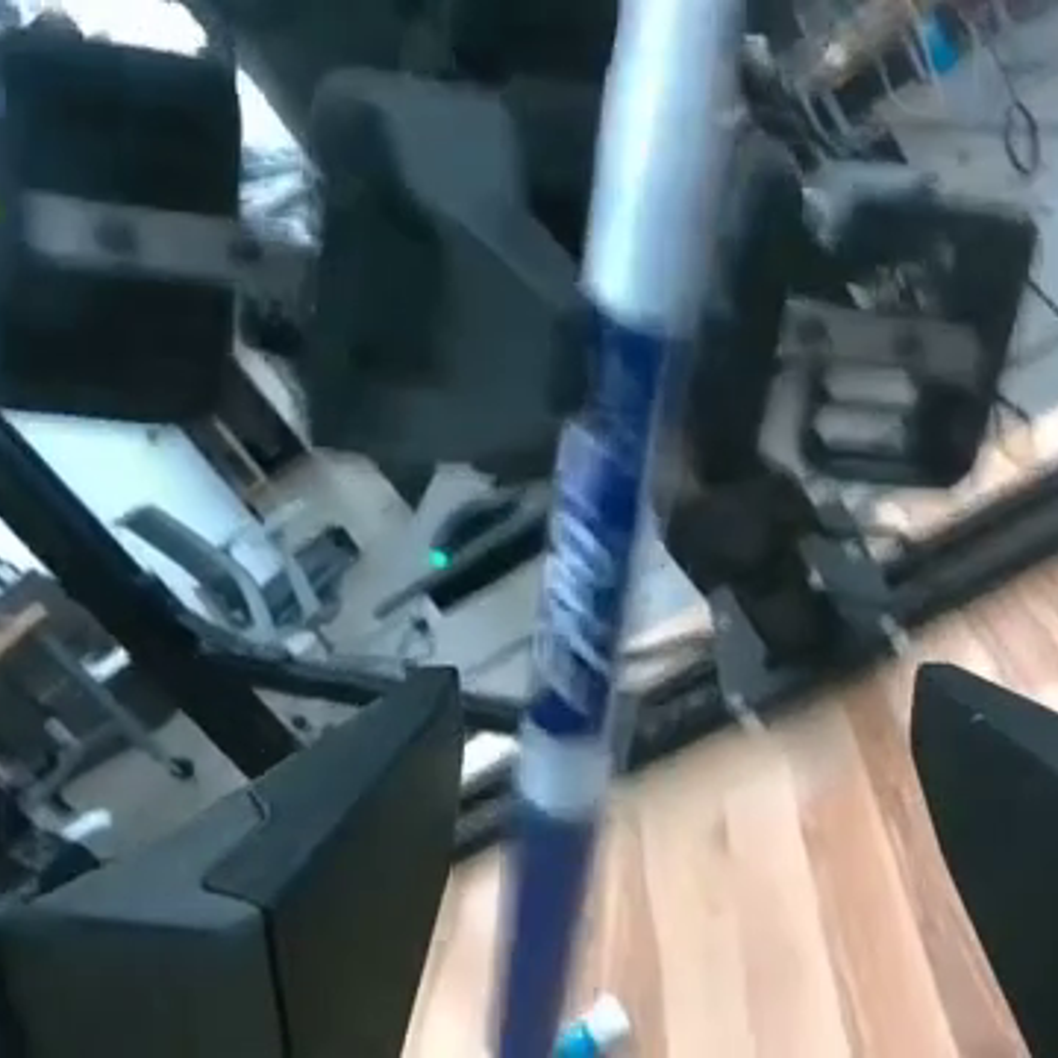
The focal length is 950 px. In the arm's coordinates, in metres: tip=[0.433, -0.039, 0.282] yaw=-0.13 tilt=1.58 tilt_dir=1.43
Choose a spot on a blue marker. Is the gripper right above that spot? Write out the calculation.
Blue marker: pixel (551, 833)
Spot straight below the gripper: (690, 696)
Offset right in the image ≈ -0.022 m
Offset up in the image ≈ -0.005 m
Image right, in the arm's axes = (cos(yaw), sin(yaw)) = (cos(-0.13), sin(-0.13)) = (0.992, -0.130)
Image up, in the arm's axes = (-sin(yaw), cos(yaw)) = (0.130, 0.992)
Move = offset right × image right + offset up × image up = -0.022 × (0.992, -0.130) + (-0.005) × (0.130, 0.992) = (-0.022, -0.002) m
New position = tip + move = (0.433, -0.039) + (-0.022, -0.002) = (0.411, -0.041) m
Distance to move = √((-0.022)² + (-0.002)²) = 0.022 m
Lined up (within 0.02 m)? 0.022 ≥ 0.02, so no
